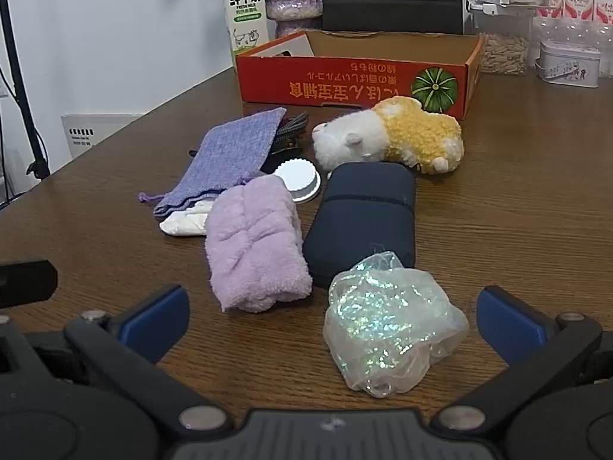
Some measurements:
**Question:** Give the depth of the worktop relative to the camera. Measure in cm.
**Answer:** 31.3

**Question:** What gripper opening do I need for the iridescent plastic bag in cm?
**Answer:** 6.0

**Question:** Which of these is closer to the viewer: the dark blue case or the plush toy animal?
**Answer:** dark blue case

**Question:** camera to the open red cardboard box distance pls
Measure in cm.
**Answer:** 54.1

